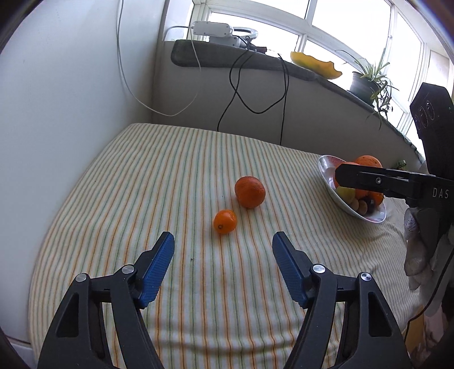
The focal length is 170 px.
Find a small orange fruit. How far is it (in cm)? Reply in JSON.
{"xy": [224, 222], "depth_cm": 16.7}
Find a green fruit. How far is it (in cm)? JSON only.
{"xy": [346, 194], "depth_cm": 21.1}
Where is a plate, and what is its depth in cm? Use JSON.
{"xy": [328, 163], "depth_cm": 29.8}
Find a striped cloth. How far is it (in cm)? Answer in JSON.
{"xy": [224, 309], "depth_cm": 11.9}
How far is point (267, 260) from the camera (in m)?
0.157
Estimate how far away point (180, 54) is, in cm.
34.8
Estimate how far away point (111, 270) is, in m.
0.119
